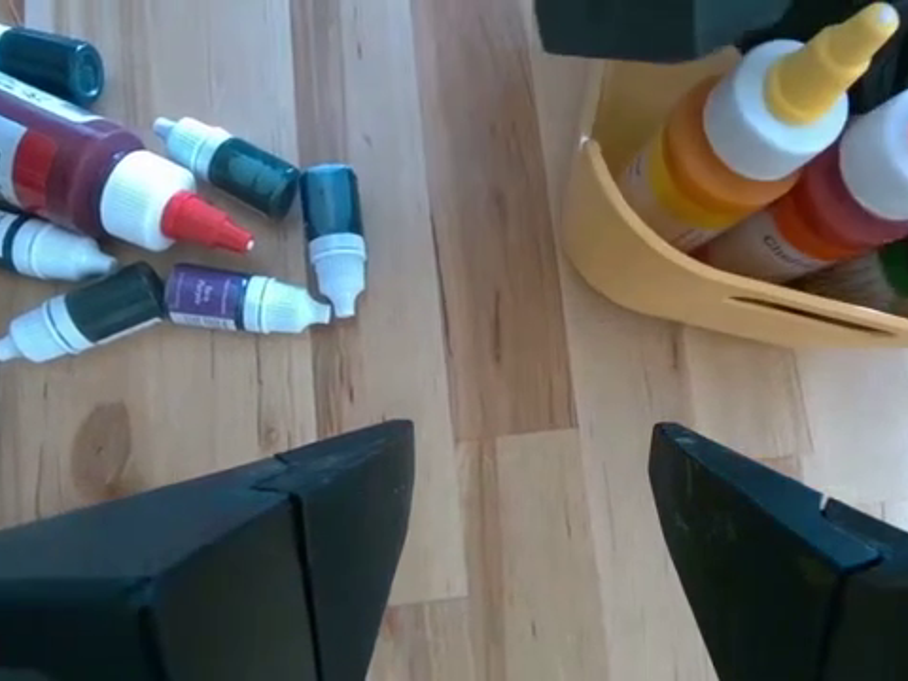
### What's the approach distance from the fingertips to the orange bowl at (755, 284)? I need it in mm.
About 52 mm

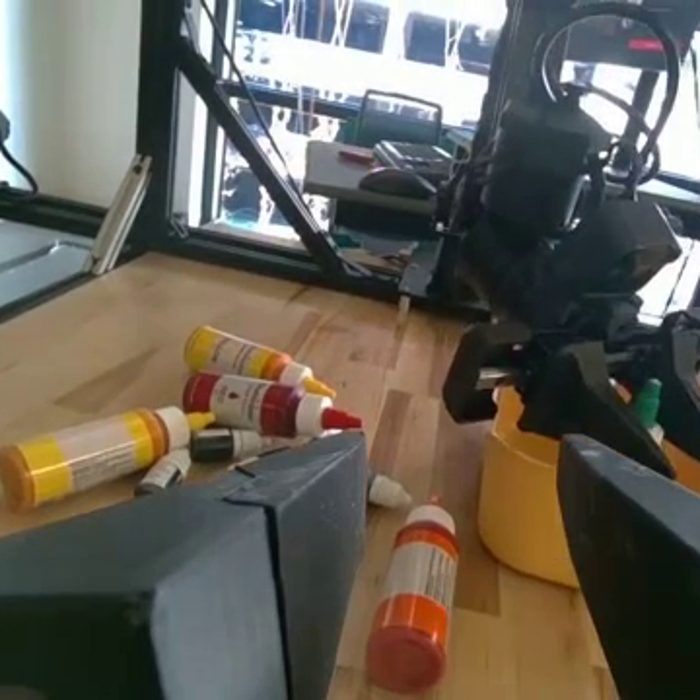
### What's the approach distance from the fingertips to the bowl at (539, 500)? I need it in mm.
About 185 mm

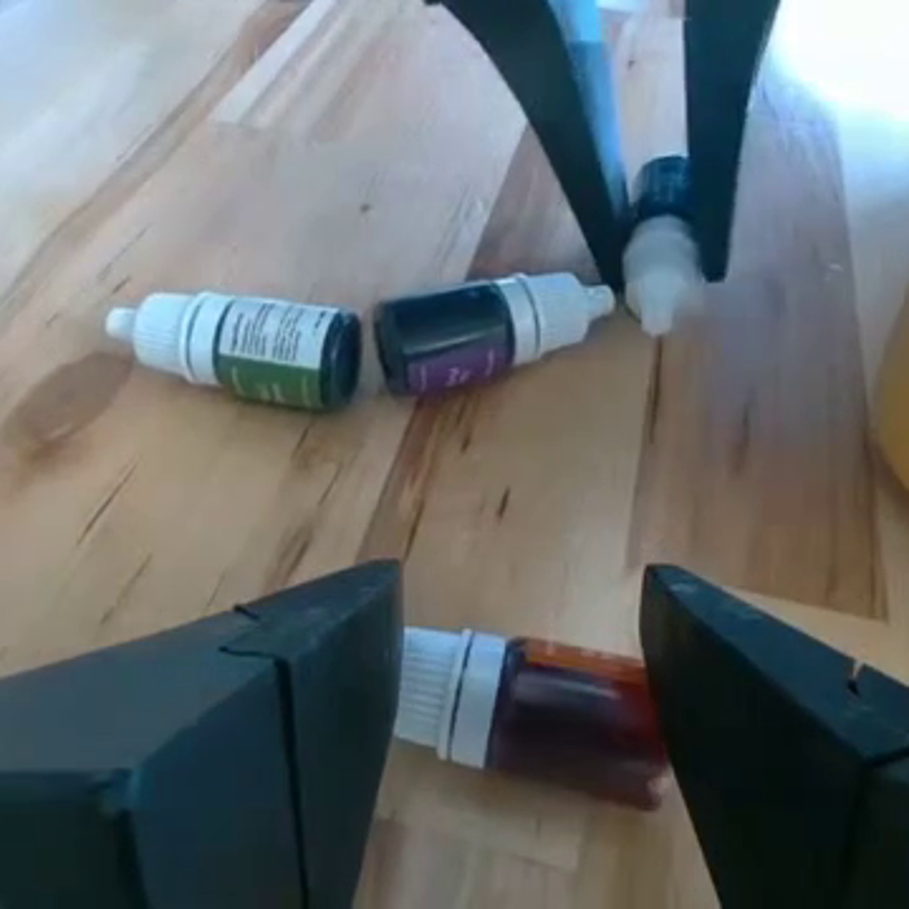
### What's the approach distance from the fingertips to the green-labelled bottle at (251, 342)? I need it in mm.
About 51 mm

